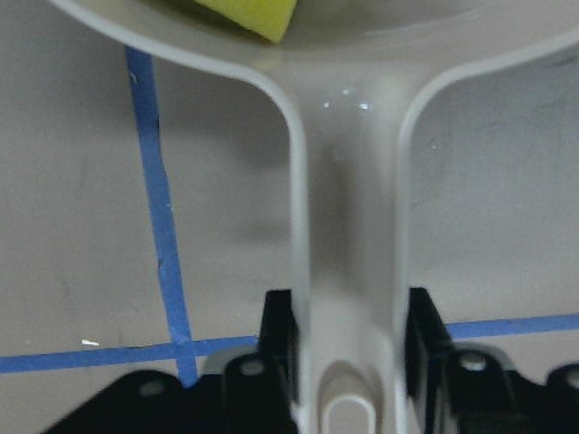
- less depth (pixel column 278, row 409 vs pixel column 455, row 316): pixel column 278, row 409
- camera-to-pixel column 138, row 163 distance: 246mm
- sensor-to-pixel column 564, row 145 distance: 251mm
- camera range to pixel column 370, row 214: 155mm
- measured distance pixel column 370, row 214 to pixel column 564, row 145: 145mm
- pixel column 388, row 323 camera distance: 150mm
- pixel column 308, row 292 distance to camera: 148mm
